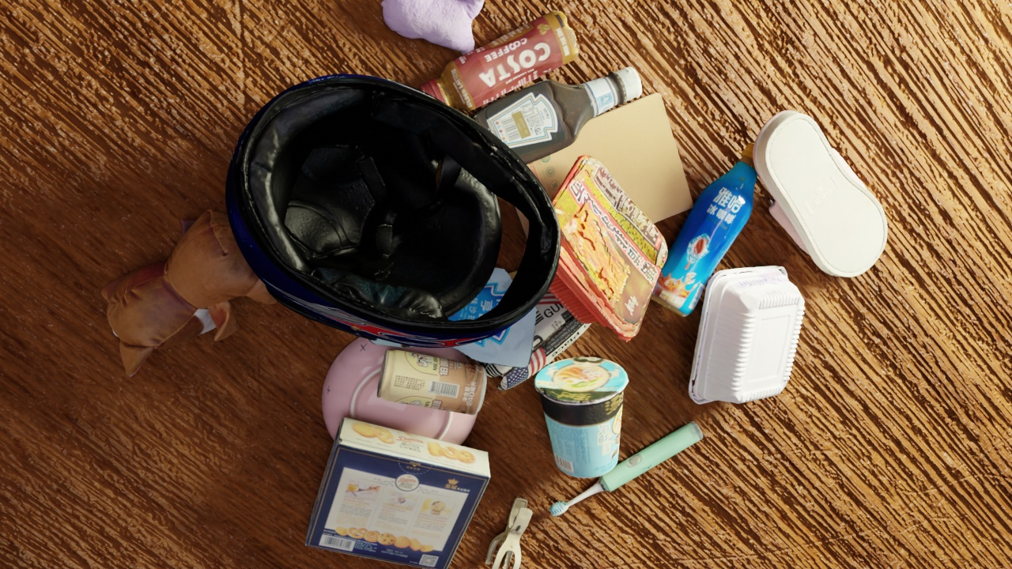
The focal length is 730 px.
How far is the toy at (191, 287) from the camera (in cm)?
77.9
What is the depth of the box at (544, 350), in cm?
87.8
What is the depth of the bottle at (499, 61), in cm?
79.4
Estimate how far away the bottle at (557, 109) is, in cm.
82.1
